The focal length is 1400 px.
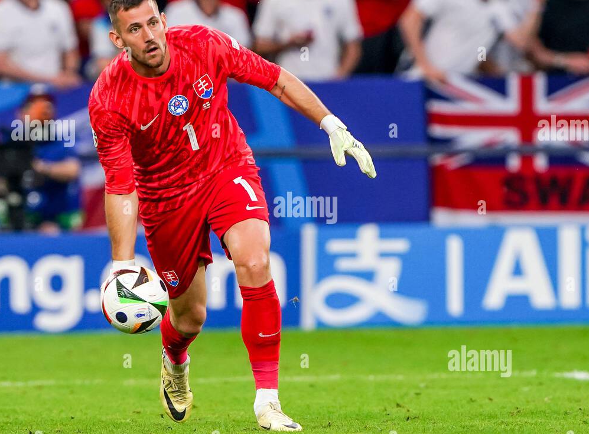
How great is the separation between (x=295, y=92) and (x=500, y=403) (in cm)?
231

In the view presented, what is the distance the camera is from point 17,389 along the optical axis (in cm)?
948

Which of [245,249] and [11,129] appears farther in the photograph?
[11,129]

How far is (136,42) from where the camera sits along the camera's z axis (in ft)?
23.5

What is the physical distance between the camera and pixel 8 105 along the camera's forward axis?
1277cm

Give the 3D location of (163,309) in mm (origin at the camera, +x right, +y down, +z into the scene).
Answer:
(-662, 465, 7058)

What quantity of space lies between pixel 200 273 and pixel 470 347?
3.87 m

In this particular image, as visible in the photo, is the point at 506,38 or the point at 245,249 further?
the point at 506,38

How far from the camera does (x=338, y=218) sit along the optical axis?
1290 centimetres

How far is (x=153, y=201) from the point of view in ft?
25.3

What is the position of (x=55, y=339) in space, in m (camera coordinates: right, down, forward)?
(-2.05, 1.05, 12.02)

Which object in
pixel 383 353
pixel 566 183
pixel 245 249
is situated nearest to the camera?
pixel 245 249

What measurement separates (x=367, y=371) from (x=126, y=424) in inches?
112

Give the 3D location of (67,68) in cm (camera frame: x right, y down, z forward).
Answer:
(-221, -145, 1367)

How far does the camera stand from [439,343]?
11.5 meters

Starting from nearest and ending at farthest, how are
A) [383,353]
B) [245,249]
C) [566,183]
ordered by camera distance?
[245,249] < [383,353] < [566,183]

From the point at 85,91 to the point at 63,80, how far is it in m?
0.82

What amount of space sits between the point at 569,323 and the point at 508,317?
21.1 inches

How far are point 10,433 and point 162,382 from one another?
3.22ft

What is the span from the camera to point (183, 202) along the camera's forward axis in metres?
7.57

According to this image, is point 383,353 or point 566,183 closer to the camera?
point 383,353

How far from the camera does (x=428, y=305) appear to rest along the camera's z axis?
40.4ft

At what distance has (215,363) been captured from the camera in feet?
35.0
